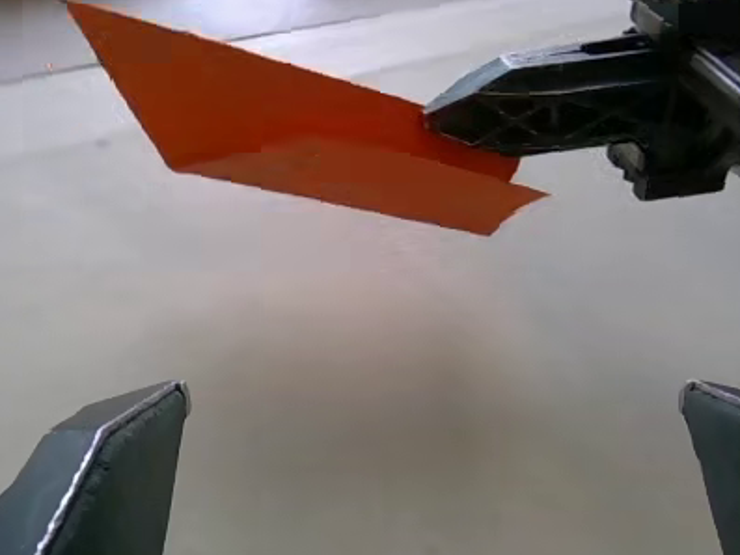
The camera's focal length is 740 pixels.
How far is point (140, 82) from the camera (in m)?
0.182
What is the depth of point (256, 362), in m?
0.239
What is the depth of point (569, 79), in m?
0.209
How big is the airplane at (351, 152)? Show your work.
True span ≈ 12.9 cm
Opposite edges: (112, 81), (526, 205)
Apparent span = √((526 - 112)² + (205 - 81)²) = 432 px
